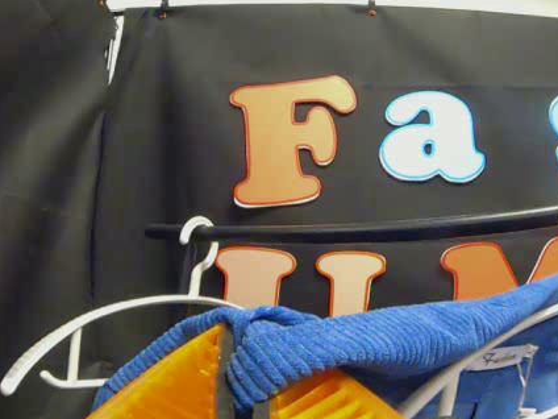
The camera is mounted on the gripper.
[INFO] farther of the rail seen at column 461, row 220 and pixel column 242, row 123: pixel column 242, row 123
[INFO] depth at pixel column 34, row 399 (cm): 62
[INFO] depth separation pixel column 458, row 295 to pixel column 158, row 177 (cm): 16
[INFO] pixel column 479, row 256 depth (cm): 74
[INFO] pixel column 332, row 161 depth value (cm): 83
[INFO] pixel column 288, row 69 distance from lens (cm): 91
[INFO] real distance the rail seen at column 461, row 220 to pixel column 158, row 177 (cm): 72
